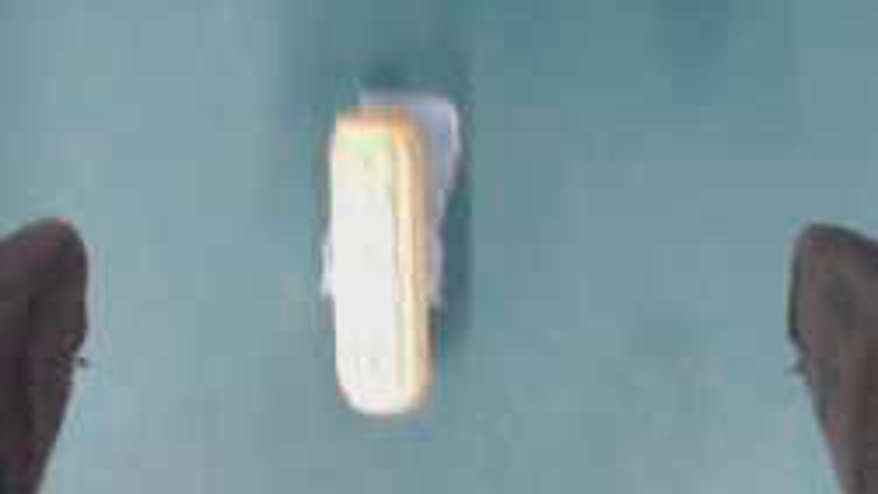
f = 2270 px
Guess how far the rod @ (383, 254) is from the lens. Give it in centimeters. 18.4 centimeters.
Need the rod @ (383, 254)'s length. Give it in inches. 1.1 inches.
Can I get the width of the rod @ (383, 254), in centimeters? 1.0 centimeters.
